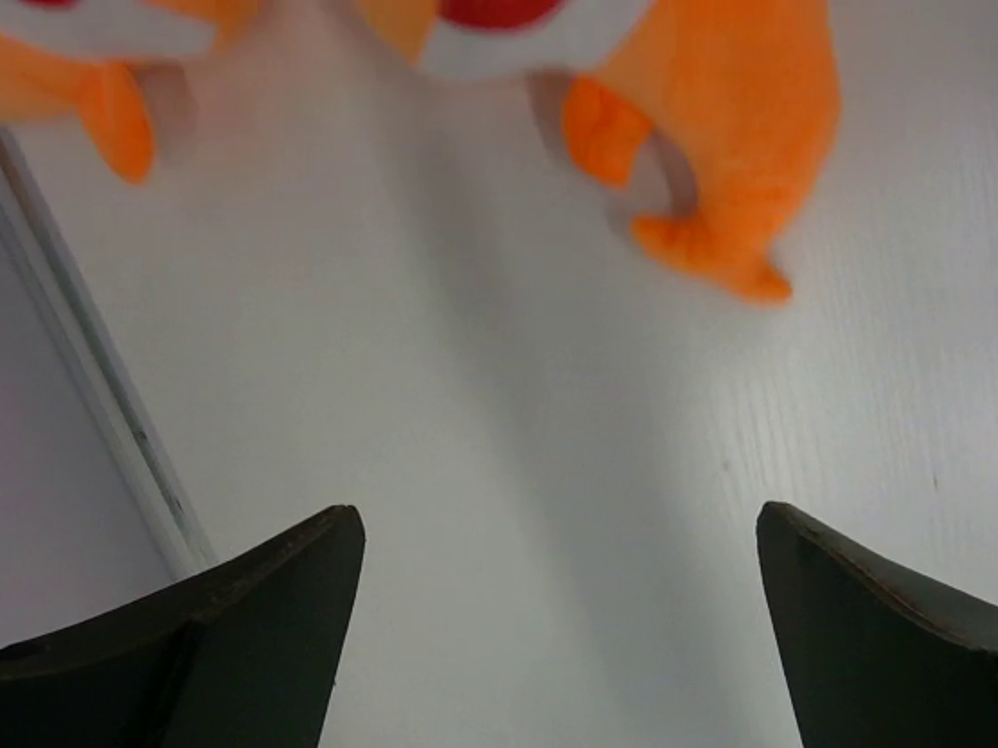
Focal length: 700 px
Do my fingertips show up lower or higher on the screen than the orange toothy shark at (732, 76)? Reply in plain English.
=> The fingertips are lower in the image.
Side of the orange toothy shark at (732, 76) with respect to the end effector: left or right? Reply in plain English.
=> To bring the tool in line with the orange toothy shark at (732, 76), nudge it right.
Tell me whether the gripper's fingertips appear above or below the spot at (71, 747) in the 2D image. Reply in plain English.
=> In the 2D image, the gripper's fingertips are above the spot at (71, 747).
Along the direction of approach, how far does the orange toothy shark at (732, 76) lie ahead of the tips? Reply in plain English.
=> Along the tool axis, the orange toothy shark at (732, 76) sits beyond the tool tip by 13.2 cm.
